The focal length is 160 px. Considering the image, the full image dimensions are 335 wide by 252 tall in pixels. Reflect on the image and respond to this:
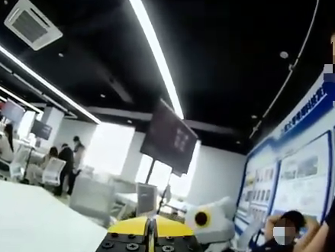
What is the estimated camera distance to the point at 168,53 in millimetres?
2160

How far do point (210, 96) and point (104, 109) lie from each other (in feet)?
10.138

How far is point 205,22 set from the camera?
154.1cm

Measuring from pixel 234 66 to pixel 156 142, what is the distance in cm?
182.1

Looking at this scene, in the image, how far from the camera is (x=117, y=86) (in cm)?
326.8

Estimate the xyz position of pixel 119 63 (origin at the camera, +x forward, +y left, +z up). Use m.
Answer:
(2.552, 0.797, 1.086)

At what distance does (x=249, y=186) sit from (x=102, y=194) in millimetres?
3280

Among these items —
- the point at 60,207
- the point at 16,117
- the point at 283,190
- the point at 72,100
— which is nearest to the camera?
the point at 60,207

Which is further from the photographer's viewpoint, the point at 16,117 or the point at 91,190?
the point at 16,117

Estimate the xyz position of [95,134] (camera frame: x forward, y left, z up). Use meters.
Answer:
(5.530, 2.657, -0.289)

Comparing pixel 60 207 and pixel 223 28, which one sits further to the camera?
pixel 223 28

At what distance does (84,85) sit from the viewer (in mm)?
3384

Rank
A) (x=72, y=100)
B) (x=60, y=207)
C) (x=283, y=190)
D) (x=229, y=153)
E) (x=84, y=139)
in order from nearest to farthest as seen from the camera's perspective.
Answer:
(x=60, y=207), (x=283, y=190), (x=72, y=100), (x=229, y=153), (x=84, y=139)

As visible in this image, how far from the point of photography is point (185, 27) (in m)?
1.677

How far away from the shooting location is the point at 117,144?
523.8 centimetres

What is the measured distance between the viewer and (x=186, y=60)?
2.221 meters

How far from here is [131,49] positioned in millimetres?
2209

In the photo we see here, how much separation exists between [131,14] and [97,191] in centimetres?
206.1

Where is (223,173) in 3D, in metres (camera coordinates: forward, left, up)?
(4.375, -1.646, -1.347)

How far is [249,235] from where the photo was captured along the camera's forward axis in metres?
1.542

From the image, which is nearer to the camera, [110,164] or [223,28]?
[223,28]

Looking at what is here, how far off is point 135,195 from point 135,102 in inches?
87.42

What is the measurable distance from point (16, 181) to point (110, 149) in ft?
11.643
